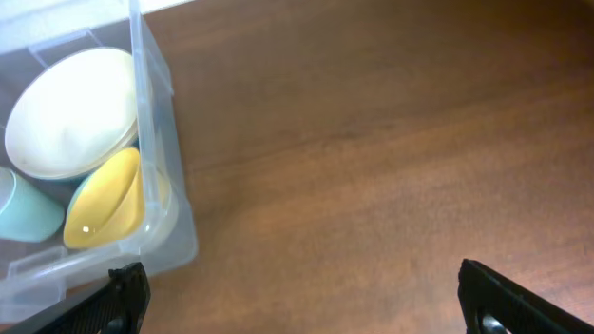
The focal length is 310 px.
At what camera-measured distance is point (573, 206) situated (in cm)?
34.6

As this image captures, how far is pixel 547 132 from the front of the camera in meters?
0.39

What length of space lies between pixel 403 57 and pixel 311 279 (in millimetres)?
360

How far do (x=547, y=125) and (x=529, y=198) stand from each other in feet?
0.37

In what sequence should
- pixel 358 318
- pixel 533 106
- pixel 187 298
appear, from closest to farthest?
pixel 358 318 → pixel 187 298 → pixel 533 106

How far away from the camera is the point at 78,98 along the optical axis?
1.533 ft

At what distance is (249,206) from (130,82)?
0.26 meters

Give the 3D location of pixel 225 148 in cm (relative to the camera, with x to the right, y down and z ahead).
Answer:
(-10.2, -2.6, 43.9)

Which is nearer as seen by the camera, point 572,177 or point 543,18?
point 572,177

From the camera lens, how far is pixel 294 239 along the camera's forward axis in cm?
36.7

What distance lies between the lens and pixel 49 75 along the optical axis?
44.5cm

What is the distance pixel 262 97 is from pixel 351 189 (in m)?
0.20

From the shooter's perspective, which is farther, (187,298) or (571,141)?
(571,141)

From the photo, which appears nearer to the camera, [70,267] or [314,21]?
[70,267]

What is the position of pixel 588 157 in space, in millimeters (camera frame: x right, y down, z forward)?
(353, -12, 372)

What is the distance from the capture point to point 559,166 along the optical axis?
1.216 feet

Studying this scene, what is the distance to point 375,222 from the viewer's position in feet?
1.20

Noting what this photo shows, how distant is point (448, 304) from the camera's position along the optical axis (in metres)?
0.32

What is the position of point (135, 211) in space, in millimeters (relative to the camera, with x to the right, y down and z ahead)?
(-171, 47, 325)

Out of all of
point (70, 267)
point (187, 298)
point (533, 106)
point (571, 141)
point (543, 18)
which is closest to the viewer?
point (70, 267)

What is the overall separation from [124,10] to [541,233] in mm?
610

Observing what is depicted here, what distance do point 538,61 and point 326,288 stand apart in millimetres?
445

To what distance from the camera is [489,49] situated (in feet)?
1.54
